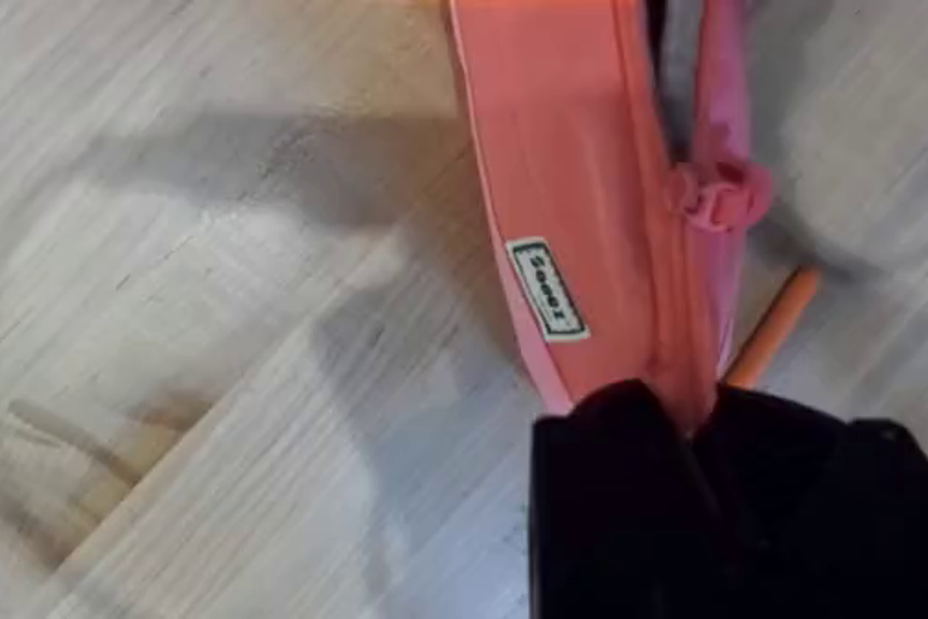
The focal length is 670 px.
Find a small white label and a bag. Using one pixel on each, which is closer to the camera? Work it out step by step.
Small white label: at (564, 328), depth ≈ 19.6 cm
Bag: at (621, 218), depth ≈ 17.2 cm
Compare the depths: 17.2 < 19.6
Answer: bag
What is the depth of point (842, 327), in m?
0.29
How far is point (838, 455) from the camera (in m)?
0.15
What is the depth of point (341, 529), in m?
0.25
